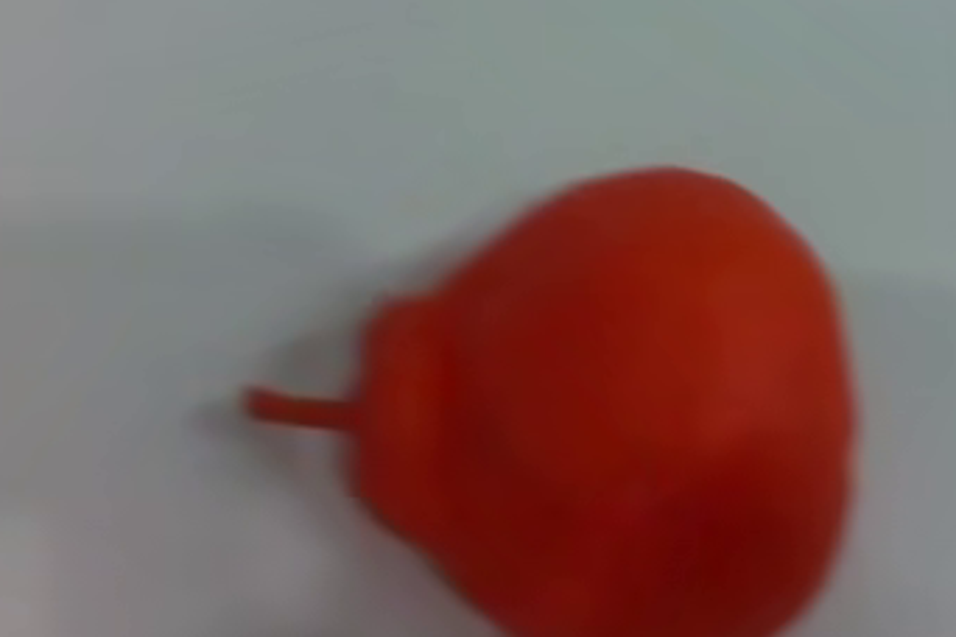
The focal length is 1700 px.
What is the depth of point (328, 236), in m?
0.325
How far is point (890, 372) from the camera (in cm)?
33.5
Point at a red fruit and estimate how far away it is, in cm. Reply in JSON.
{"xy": [602, 423], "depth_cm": 26.0}
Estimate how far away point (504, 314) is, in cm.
27.5
